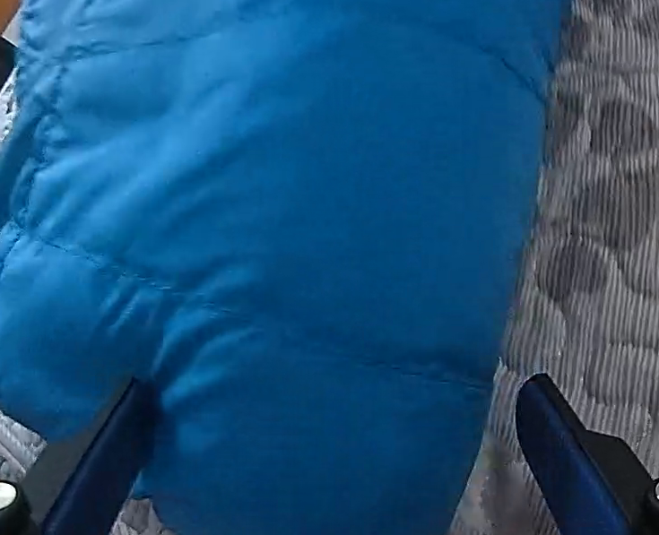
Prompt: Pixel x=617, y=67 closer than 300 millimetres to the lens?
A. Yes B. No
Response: A

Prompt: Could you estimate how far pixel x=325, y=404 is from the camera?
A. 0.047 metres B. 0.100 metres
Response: B

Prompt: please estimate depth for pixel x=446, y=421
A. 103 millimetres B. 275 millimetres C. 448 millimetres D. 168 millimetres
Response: A

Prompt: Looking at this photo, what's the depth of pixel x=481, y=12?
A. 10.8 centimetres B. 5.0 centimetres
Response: A

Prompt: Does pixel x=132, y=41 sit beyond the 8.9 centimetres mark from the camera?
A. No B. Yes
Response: B

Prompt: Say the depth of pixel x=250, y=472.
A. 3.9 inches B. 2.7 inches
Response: A

